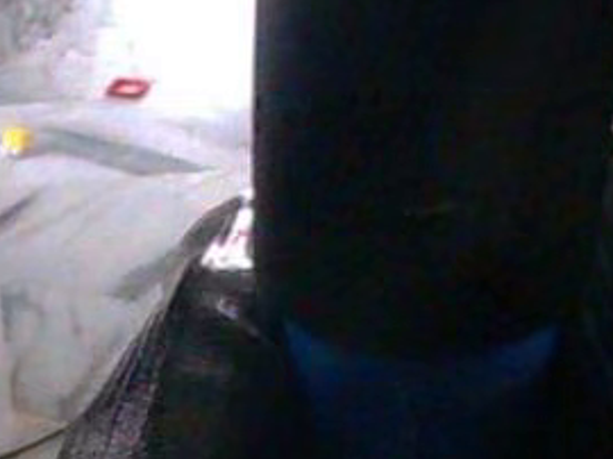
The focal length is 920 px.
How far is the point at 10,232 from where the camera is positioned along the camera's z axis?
1391mm

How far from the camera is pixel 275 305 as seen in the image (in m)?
0.07

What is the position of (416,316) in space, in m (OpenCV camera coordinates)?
(0.007, 0.006, 0.062)

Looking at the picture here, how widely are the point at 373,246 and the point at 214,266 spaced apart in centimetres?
1.7

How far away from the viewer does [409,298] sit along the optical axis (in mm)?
62

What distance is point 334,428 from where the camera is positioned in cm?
6.9

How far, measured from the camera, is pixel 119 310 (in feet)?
4.16

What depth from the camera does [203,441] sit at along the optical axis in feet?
0.20

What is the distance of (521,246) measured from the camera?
0.199 feet

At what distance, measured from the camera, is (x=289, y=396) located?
67 millimetres

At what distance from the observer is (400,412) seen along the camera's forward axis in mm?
66

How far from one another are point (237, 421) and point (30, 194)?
4.857 feet

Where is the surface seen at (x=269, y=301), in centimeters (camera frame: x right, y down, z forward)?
(-0.3, 0.5, 6.8)

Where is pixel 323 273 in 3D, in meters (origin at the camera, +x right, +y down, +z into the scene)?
(0.001, 0.003, 0.063)
